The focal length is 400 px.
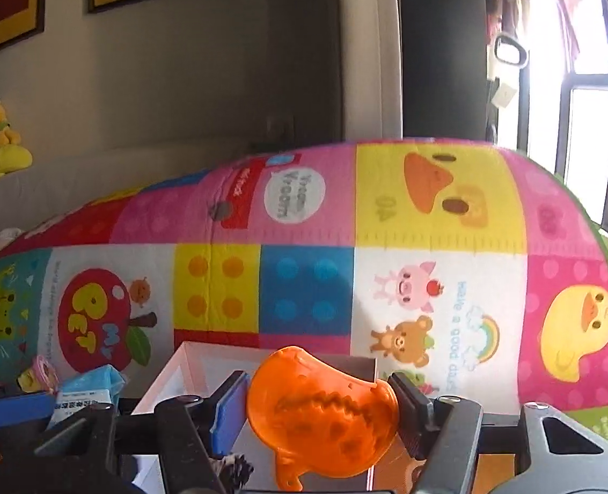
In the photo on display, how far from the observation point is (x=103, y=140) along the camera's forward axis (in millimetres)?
1203

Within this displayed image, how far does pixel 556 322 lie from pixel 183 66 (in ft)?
3.93

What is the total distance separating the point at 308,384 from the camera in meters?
0.11

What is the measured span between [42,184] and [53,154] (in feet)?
0.77

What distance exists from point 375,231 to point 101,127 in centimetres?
115.0

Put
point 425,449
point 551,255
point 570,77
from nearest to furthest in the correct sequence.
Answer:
point 425,449 < point 551,255 < point 570,77

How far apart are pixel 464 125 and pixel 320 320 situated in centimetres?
71.5

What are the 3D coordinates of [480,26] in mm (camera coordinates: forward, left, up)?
(790, -413, 541)

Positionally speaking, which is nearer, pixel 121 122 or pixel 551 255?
pixel 551 255

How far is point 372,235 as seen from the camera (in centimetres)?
42.2

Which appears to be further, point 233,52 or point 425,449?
point 233,52

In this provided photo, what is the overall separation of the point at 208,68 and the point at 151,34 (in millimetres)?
244

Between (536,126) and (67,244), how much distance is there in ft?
10.15

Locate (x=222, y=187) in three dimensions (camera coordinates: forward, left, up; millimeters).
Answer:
(477, 98, 73)

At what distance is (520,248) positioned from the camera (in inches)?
15.89

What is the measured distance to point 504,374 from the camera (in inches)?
15.62

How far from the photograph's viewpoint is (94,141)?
120.2 centimetres

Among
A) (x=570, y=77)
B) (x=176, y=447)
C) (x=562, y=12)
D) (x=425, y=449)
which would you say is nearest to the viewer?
(x=176, y=447)

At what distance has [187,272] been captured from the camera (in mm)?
431

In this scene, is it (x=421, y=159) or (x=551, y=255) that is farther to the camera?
(x=421, y=159)

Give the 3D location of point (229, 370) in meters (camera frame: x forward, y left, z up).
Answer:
(0.384, 0.076, -0.123)

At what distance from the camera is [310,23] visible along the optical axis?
1077mm

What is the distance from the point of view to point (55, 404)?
29.8 cm
